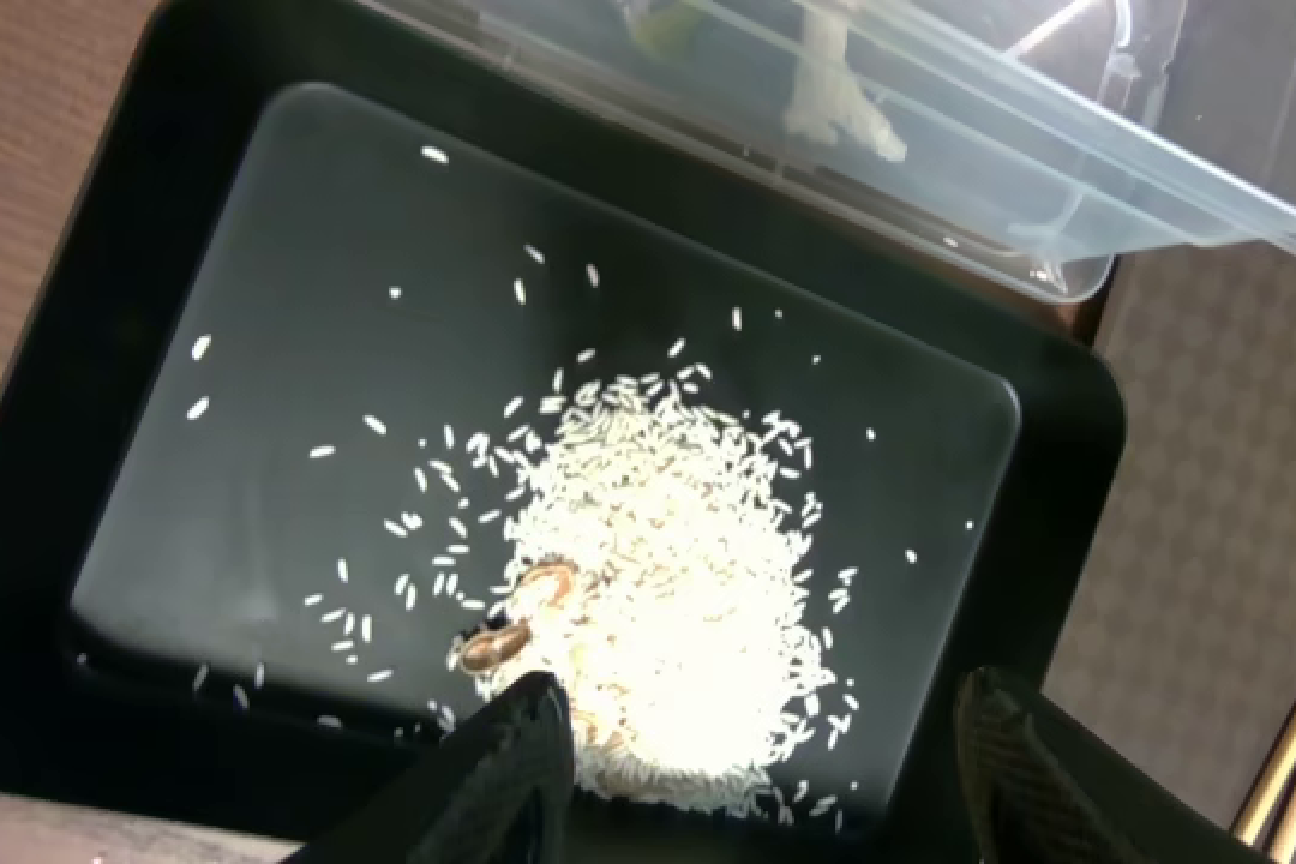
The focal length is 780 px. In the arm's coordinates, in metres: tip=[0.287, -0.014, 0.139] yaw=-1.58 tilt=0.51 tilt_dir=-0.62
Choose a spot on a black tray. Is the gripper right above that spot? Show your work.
Black tray: at (97, 742)
Going straight down, the gripper lands at: (605, 527)
Gap right in the picture: about -0.122 m
Gap up in the picture: about -0.045 m
Picture right, in the arm's axes = (cos(yaw), sin(yaw)) = (cos(-1.58), sin(-1.58)) = (-0.009, -1.000)
Picture up, in the arm's axes = (-sin(yaw), cos(yaw)) = (1.000, -0.009)
Move = gap right * picture right + gap up * picture up = -0.122 * (-0.009, -1.000) + (-0.045) * (1.000, -0.009) = (-0.044, 0.122) m
Target = tip + move = (0.287, -0.014) + (-0.044, 0.122) = (0.243, 0.108) m
Length of the move = sqrt((-0.044)^2 + 0.122^2) = 0.130 m
Lined up (within 0.02 m)? 0.130 >= 0.02, so no
